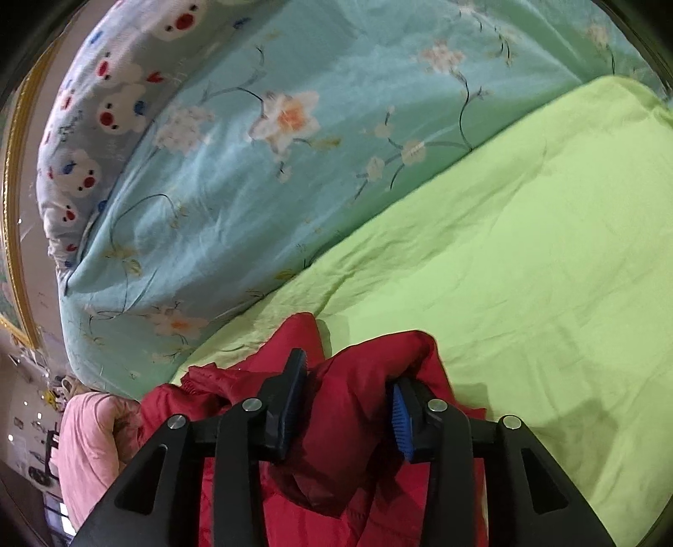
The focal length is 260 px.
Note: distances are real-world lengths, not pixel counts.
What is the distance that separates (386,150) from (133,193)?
285mm

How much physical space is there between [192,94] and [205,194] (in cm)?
11.6

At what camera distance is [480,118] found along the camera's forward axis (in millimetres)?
194

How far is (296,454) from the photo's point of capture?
71mm

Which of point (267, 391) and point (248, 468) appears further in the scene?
point (267, 391)

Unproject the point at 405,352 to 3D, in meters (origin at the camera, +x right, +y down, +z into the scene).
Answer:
(0.026, 0.027, 0.099)

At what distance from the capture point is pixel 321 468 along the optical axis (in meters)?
0.07

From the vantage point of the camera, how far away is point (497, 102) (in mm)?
179

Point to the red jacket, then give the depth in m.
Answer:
(348, 420), 0.081 m

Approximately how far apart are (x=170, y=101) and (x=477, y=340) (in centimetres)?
37.6

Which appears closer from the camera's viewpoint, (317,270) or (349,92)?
(349,92)

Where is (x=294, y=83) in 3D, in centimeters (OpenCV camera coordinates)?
(-4.2, -18.9, 18.6)

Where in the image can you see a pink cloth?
(88, 446)

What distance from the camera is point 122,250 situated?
246mm

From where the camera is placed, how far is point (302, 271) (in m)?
0.31

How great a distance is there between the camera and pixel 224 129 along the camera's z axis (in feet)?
0.67

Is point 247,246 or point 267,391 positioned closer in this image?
point 267,391

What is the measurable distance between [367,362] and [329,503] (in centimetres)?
5.6

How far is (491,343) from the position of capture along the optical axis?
169mm
